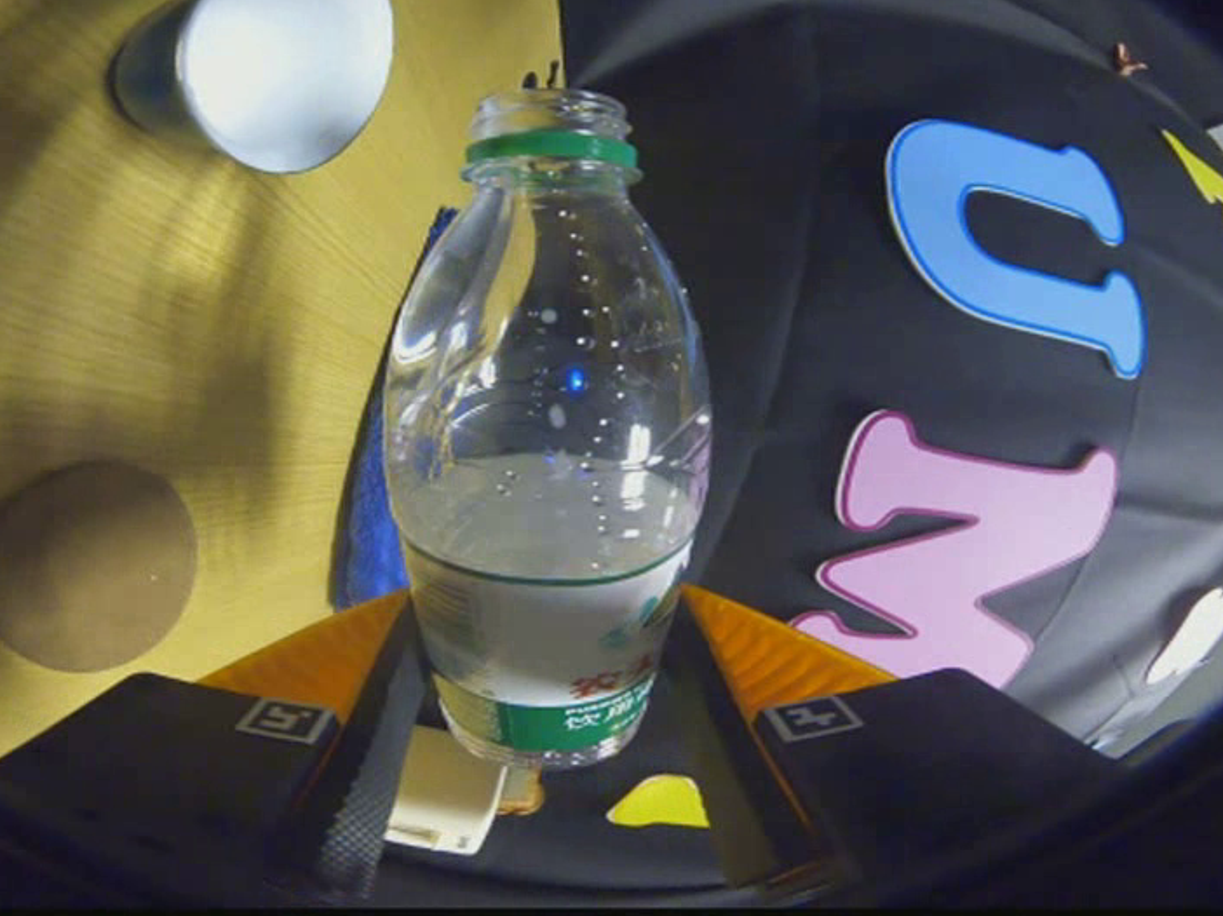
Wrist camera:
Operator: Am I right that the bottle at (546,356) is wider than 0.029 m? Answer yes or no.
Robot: yes
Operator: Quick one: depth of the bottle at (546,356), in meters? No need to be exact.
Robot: about 0.09 m
